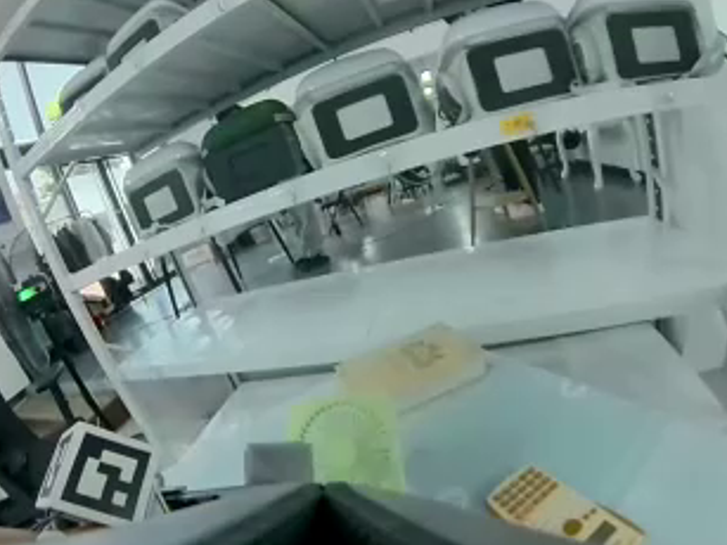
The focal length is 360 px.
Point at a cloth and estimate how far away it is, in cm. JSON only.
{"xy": [280, 463], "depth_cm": 34.7}
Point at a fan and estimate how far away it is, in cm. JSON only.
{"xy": [351, 437], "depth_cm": 40.3}
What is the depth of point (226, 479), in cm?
53.5
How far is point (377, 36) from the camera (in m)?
1.046
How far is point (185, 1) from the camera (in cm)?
110.6
